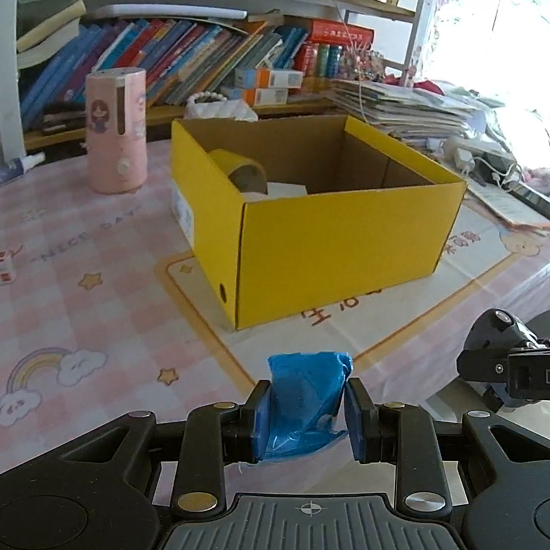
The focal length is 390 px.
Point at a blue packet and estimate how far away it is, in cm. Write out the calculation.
Pixel: (306, 382)
Edges: (306, 454), (310, 354)
Span in pixels = √((310 - 306)² + (454 - 354)²) = 100 px
True span ≈ 3.7 cm
Distance from the camera = focal length · true span / span in pixels = 390 · 3.7 / 100 = 14.4 cm
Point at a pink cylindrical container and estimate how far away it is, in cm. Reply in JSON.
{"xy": [116, 93], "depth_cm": 37.9}
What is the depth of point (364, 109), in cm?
73.6
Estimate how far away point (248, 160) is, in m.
0.395
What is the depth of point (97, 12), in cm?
47.3
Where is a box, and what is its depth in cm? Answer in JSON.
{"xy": [373, 222], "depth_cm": 31.9}
